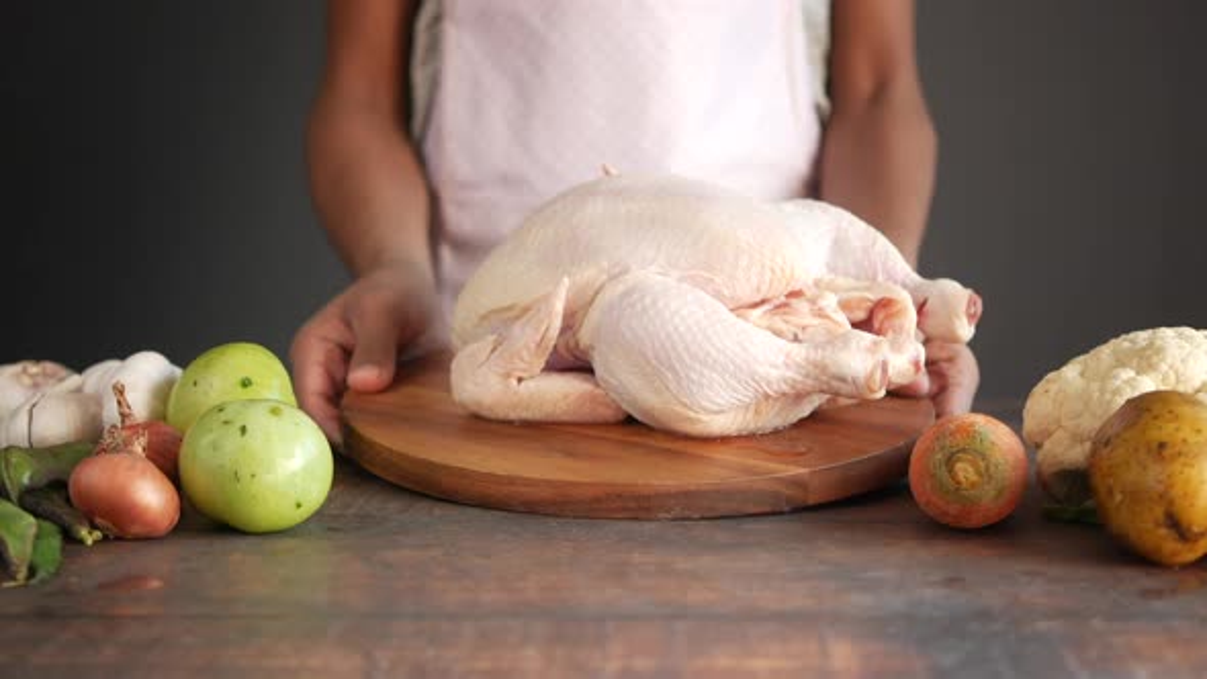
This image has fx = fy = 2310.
Q1. How far is the brown onion at (125,489) from where the picture was taken? Answer in millimetres.
A1. 1063

Q2. What's the camera's distance to the carrot at (968,471)? Answer in millimetres.
A2. 1064

Q3. What is the direct line distance between the raw whole chicken at (692,309) and the brown onion at (125,489)? Answer in millimetres.
A3. 292

